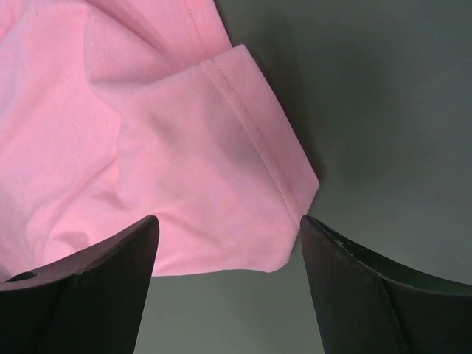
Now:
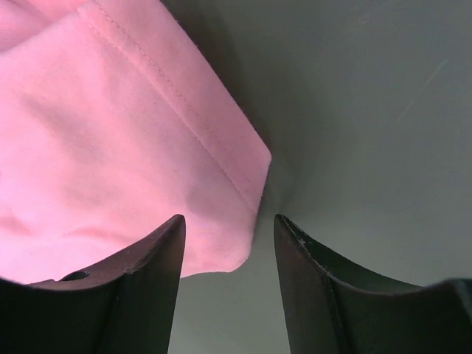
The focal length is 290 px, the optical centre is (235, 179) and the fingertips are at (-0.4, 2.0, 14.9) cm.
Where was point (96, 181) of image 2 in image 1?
[180, 179]
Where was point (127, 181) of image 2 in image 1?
[202, 183]
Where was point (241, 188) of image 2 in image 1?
[290, 206]
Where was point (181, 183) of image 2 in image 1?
[243, 193]
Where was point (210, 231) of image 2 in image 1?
[257, 236]
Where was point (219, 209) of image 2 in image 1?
[268, 219]
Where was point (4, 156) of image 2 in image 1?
[121, 151]
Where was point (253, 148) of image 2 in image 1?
[305, 177]
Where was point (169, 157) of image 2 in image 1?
[237, 172]
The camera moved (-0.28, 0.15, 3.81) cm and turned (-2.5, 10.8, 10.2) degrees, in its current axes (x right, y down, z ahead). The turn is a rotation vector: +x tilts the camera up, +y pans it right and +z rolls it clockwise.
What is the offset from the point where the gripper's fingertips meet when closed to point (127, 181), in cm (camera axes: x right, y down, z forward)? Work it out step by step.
In image 1: (202, 183)
Lens distortion: small
Without the rotation = (202, 183) rotated by (2.5, -10.8, -10.2) degrees = (145, 181)
Shift in x = 145 − 127 = 18 px
Pixels from centre = 145 − 235 = -90 px
Depth = (focal length × move right − pixels from centre × move ahead) / shift = (290 × (-0.28) − (-90) × 3.81) / 18 = (-81.2 − (-342.9)) / 18 = 261.7 / 18 = 14.5 cm
Right of the camera = (x − centre x) × depth / focal length = (127 − 235) × 14.5 / 290 = -5.4 cm
Down from the camera = (y − centre y) × depth / focal length = (181 − 179) × 14.5 / 290 = 0.1 cm
From the fingertips = (right, down, depth) − fingertips = (-5.4, 0.1, 14.5) − (-0.4, 2.0, 14.9) = (-5.0, -1.9, -0.4) cm
Between the fingers? no
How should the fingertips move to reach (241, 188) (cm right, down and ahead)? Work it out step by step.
In image 1: (290, 206)
Lens distortion: small
Without the rotation = (290, 206) rotated by (2.5, -10.8, -10.2) degrees = (238, 188)
Shift in x = 238 − 241 = -3 px, too small to triangulate
Depth ≈ 13.2 cm
Right of the camera = (x − centre x) × depth / focal length = (241 − 235) × 13.2 / 290 = 0.3 cm
Down from the camera = (y − centre y) × depth / focal length = (188 − 179) × 13.2 / 290 = 0.4 cm
From the fingertips = (right, down, depth) − fingertips = (0.3, 0.4, 13.2) − (-0.4, 2.0, 14.9) = (0.7, -1.6, -1.7) cm
Between the fingers? no
